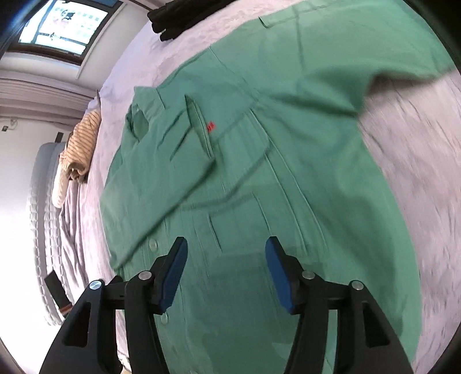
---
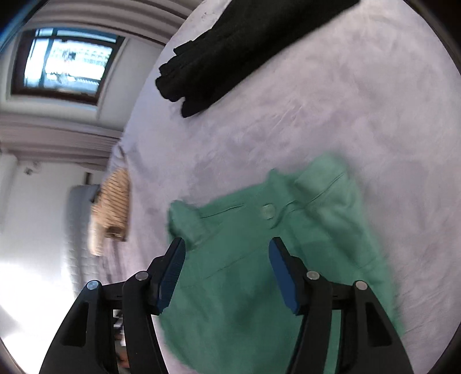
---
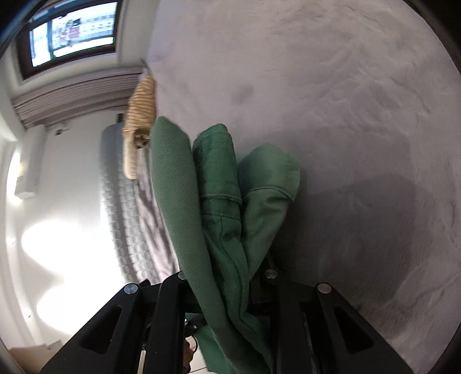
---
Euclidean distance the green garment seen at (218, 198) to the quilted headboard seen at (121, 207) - 1487 millimeters
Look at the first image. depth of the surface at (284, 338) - 117 millimeters
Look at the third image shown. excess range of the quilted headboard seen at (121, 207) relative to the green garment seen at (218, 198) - 1202 millimeters
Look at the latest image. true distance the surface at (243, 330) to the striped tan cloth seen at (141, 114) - 897 millimeters
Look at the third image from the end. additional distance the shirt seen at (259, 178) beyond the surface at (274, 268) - 63 millimeters
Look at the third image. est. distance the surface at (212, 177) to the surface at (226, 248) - 34 millimeters
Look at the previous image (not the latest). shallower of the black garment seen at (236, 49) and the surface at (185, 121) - the black garment seen at (236, 49)
